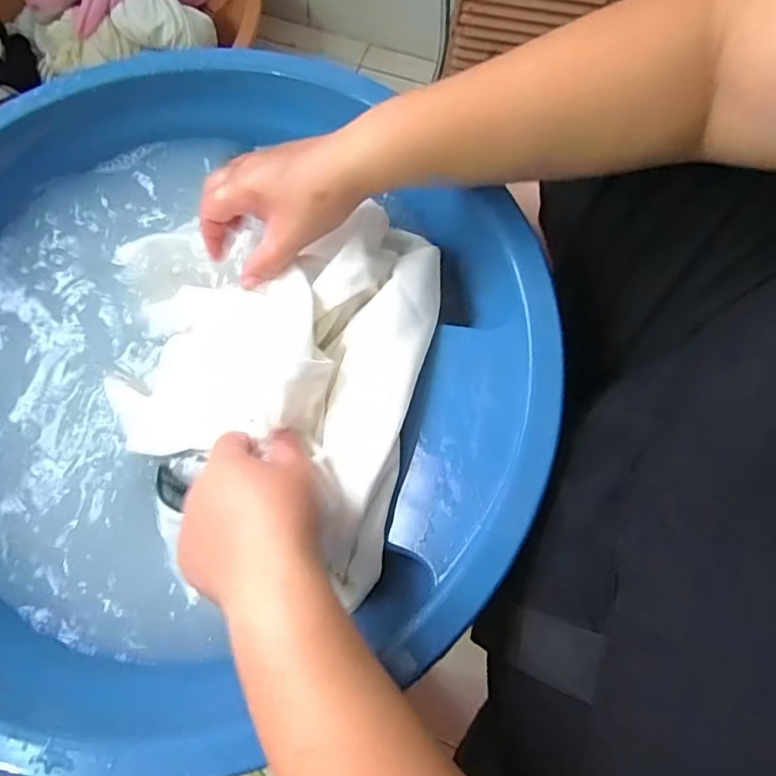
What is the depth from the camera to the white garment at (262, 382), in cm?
40.6
